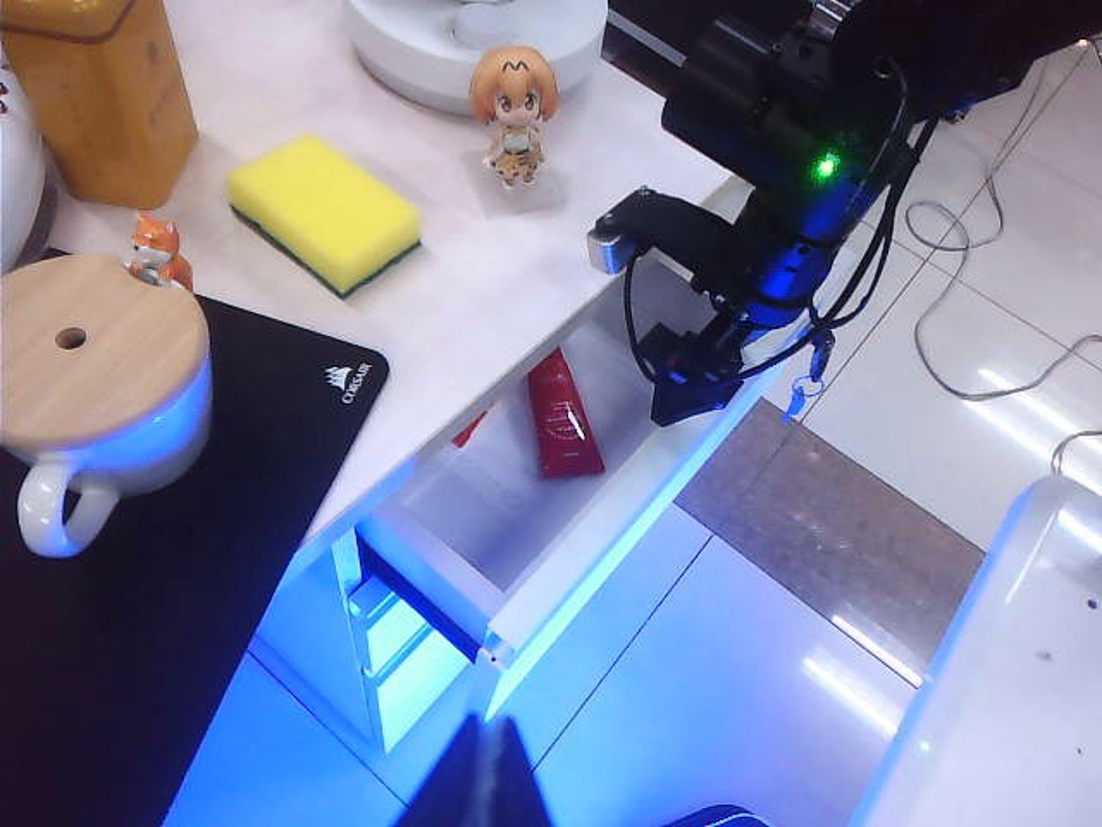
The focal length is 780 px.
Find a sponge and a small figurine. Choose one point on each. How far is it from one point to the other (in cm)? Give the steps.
Sponge: pixel (338, 219), depth ≈ 47.2 cm
Small figurine: pixel (513, 90), depth ≈ 48.6 cm
Difference in the image plane ≈ 13.4 cm
Depth difference = 48.6 - 47.2 = 1.4 cm
Total distance = √(difference in the image plane² + depth difference²) = √(13.4² + 1.4²) = 13.5 cm
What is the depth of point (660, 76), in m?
1.89
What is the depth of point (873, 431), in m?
1.47
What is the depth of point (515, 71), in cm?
47.9
